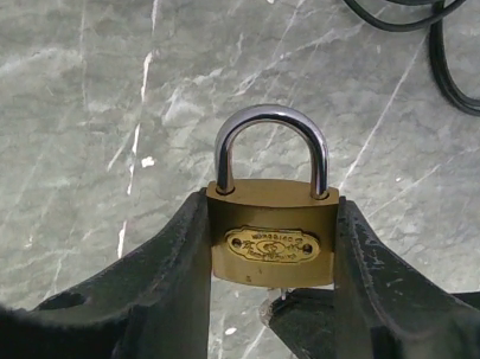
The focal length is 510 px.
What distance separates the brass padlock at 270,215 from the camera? It's 5.3 inches away.
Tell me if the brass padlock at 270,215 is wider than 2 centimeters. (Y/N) Y
